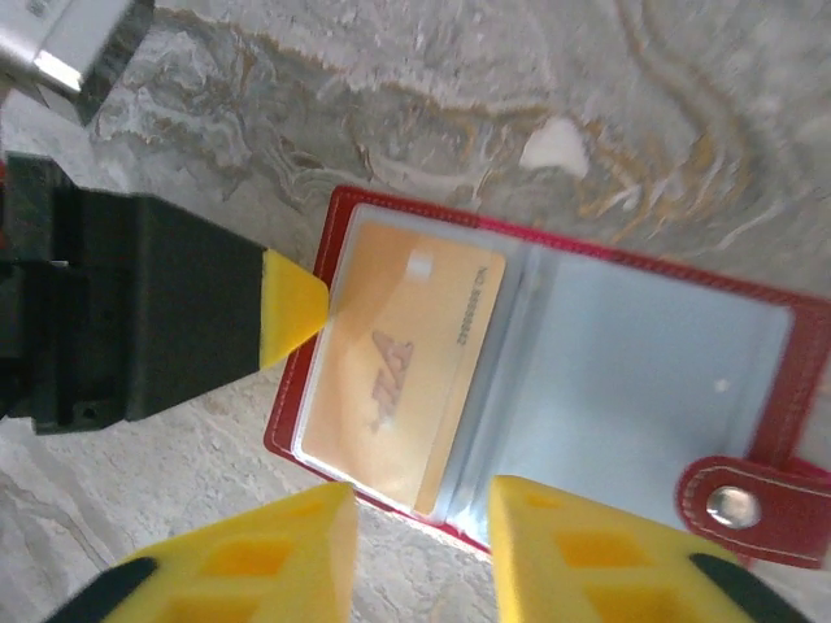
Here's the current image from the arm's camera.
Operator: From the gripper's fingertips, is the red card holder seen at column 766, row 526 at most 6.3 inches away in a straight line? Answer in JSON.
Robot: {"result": true}
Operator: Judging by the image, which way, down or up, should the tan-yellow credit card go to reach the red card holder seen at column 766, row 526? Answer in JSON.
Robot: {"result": "down"}
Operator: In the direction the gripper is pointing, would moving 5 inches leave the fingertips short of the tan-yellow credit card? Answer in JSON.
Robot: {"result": false}
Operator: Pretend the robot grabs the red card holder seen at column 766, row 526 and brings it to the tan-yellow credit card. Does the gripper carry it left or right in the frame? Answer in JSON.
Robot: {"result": "left"}
